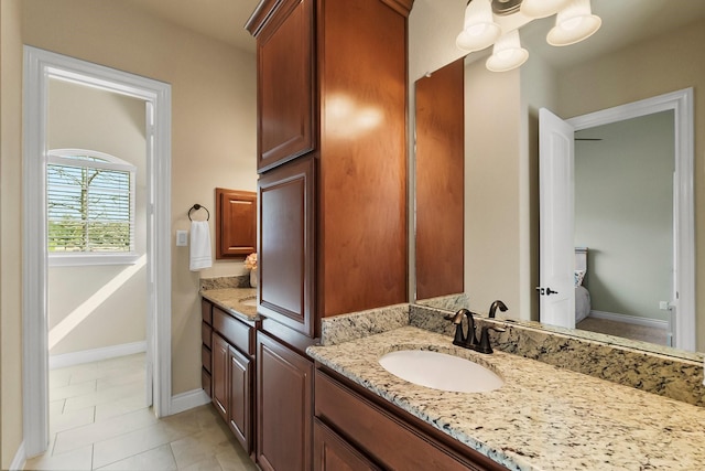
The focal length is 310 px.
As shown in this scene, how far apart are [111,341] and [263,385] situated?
2814 mm

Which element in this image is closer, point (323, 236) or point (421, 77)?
point (323, 236)

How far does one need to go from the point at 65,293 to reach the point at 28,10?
2505 millimetres

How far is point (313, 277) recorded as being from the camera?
120 cm

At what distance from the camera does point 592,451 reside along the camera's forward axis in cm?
57

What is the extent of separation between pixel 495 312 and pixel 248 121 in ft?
7.99

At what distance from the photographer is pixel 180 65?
2.33 meters

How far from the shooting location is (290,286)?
53.2 inches

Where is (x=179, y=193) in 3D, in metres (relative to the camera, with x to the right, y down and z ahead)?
(-1.29, -0.31, 2.31)

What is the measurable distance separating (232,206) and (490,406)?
2.37m

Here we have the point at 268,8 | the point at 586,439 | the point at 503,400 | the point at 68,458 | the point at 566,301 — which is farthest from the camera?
the point at 68,458

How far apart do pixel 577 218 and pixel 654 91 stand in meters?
0.38

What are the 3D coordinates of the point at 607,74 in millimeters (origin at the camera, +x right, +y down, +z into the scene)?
(757, -478, 923)

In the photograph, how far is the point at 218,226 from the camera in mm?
2514

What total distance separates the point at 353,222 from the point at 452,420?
77cm

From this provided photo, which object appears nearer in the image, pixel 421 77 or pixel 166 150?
pixel 421 77

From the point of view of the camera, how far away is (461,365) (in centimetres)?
107

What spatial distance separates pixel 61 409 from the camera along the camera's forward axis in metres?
2.29

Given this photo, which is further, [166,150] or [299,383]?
[166,150]

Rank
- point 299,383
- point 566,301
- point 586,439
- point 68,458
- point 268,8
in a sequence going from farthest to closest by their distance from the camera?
1. point 68,458
2. point 268,8
3. point 299,383
4. point 566,301
5. point 586,439

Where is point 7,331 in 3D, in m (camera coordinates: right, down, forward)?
(-1.69, 0.47, 1.52)

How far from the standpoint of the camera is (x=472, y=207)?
1291 millimetres

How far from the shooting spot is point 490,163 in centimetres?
121
